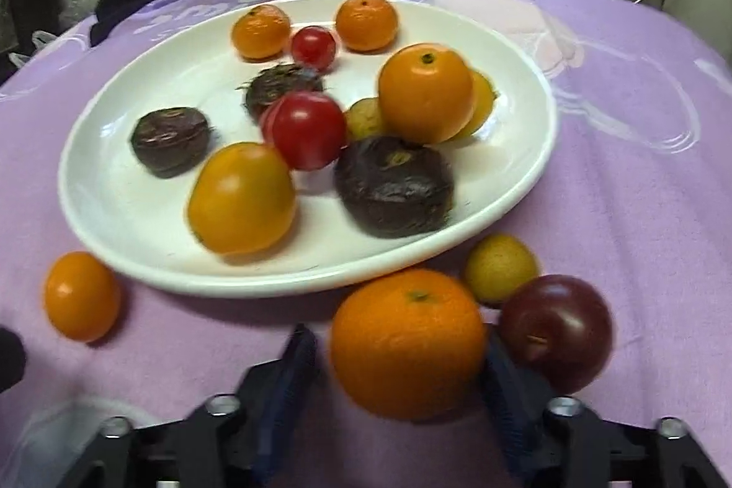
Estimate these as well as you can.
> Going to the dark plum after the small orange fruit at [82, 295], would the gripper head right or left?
Right.
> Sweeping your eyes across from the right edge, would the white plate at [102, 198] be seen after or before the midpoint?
After.
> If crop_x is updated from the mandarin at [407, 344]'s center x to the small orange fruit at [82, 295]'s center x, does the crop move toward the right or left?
Left.
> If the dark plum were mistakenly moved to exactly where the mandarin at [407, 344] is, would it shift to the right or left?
Left.
